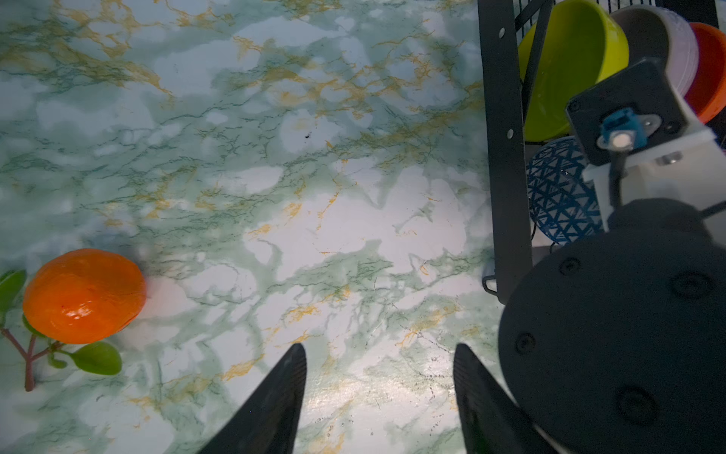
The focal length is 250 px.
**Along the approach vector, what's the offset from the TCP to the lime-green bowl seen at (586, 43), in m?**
0.197 meters

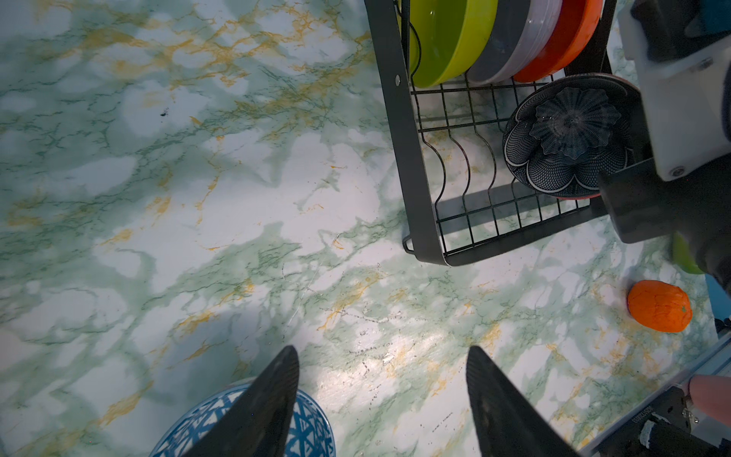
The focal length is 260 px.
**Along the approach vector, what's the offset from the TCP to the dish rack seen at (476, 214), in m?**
0.215 meters

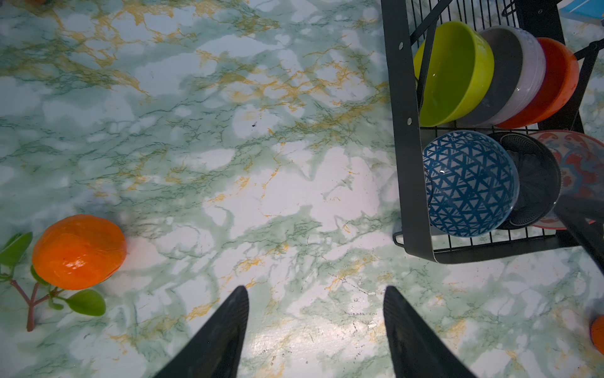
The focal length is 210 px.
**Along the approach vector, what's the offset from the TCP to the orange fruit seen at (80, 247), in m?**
0.075 meters

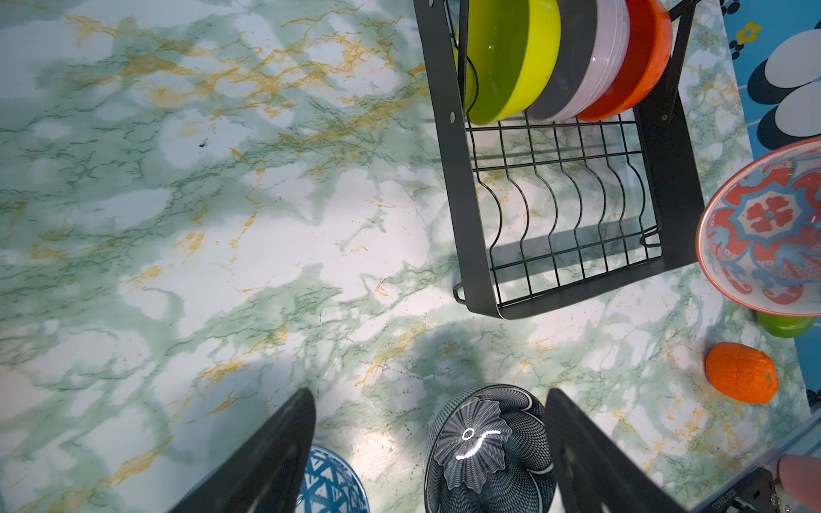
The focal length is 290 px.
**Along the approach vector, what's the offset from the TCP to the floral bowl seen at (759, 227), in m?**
0.152 meters

